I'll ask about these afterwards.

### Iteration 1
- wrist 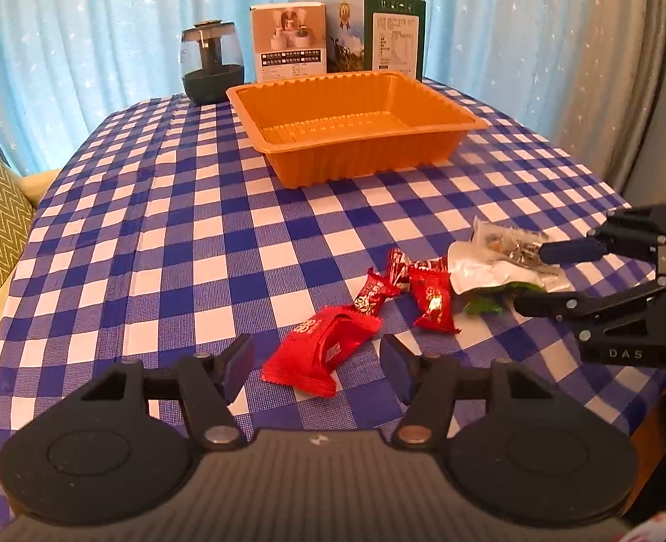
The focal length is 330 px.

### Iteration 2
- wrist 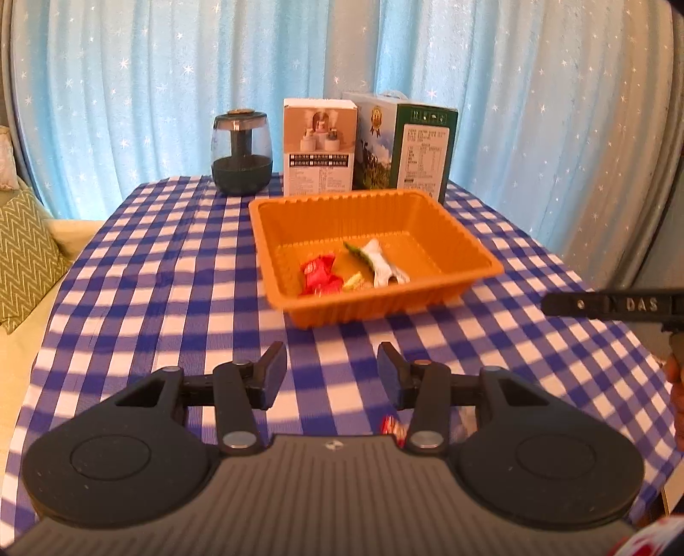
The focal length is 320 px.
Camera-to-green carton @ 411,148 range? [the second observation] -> Approximately 0.509 m.

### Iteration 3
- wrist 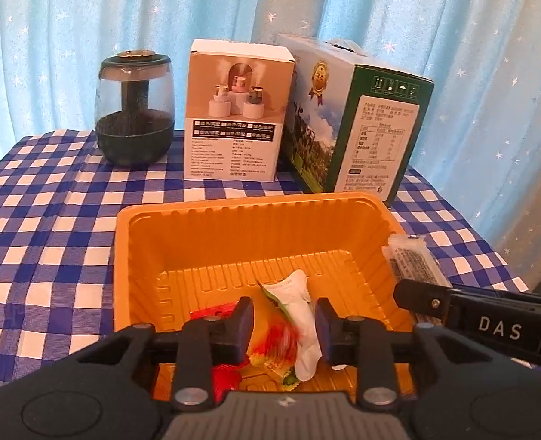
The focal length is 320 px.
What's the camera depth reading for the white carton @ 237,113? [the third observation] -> Approximately 0.408 m.

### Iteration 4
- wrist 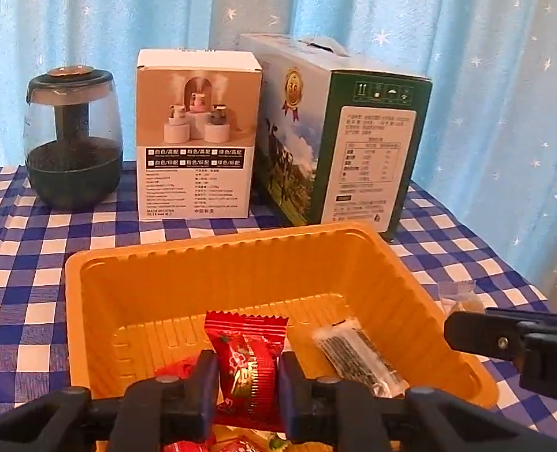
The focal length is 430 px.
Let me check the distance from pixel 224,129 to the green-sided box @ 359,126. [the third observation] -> Approximately 0.178 m.

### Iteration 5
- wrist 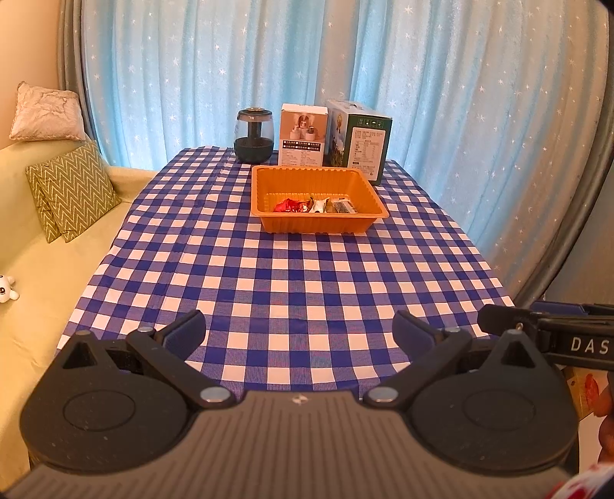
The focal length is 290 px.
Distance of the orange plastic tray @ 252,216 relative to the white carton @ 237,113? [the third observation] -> Approximately 0.169 m.
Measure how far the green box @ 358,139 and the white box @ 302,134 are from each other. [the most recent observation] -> Approximately 0.169 m.
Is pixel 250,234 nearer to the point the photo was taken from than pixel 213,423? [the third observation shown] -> Nope.
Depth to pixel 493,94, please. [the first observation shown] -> Approximately 0.838 m.
